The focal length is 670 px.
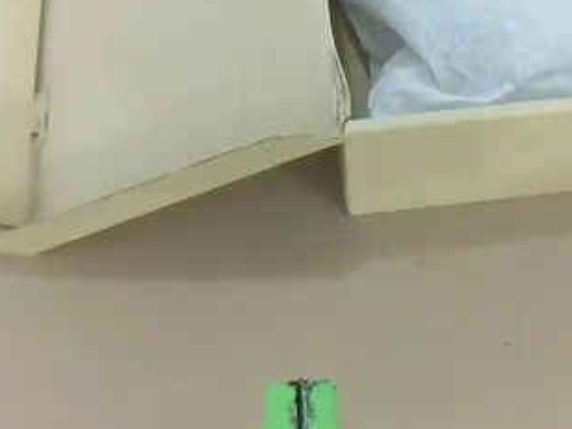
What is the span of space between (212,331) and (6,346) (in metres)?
0.121

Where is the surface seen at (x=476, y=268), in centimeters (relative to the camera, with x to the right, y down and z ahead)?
(9.7, 2.8, 33.4)

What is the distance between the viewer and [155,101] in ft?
1.006

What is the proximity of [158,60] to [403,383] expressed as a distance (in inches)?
7.74

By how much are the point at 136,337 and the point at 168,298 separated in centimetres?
2.7

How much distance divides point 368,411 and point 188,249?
0.125 meters

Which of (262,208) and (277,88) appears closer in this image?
(277,88)

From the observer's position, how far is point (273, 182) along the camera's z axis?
1.173ft

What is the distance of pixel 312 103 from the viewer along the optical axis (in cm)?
24.1

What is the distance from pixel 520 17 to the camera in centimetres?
25.6

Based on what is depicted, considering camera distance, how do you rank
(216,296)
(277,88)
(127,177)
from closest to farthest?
(277,88)
(127,177)
(216,296)

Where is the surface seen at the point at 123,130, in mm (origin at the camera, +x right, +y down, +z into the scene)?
(-80, -41, 324)

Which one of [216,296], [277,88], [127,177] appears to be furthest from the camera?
[216,296]

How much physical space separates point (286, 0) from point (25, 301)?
222 mm

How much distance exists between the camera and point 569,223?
334 millimetres

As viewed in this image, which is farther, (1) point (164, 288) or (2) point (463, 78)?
(1) point (164, 288)

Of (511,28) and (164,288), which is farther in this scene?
(164,288)

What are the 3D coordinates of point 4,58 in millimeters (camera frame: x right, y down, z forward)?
(-166, -91, 366)

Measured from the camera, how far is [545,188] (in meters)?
0.323

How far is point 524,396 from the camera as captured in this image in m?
0.315

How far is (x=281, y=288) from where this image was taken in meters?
0.343

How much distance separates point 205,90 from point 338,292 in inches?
4.89

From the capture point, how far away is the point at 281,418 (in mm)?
123
